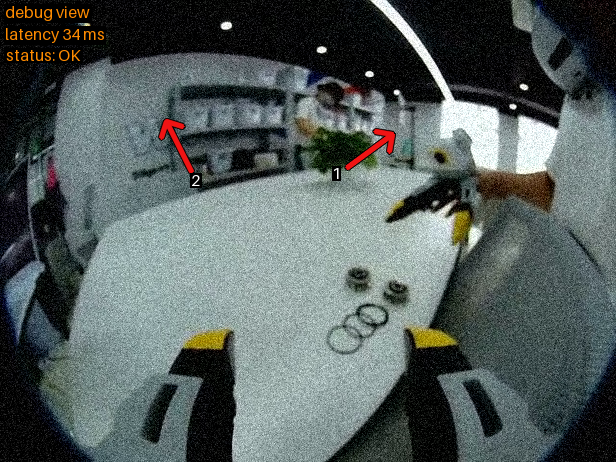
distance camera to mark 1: 4.40 metres.
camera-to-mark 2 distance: 1.69 metres.
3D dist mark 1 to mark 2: 4.74 metres.
